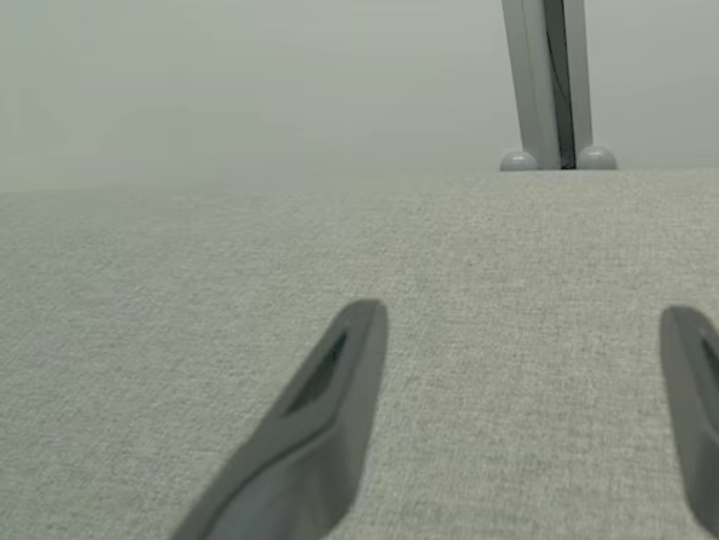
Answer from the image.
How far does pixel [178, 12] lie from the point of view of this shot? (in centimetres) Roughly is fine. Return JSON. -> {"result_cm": 74}
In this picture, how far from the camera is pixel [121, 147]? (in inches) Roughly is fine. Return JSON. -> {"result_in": 34}
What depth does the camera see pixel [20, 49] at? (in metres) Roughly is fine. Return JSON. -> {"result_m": 0.84}
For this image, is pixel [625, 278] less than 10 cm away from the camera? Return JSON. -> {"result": false}
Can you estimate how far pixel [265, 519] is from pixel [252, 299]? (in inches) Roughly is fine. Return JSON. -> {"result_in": 10}
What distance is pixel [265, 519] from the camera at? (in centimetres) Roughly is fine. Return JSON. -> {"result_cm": 8}
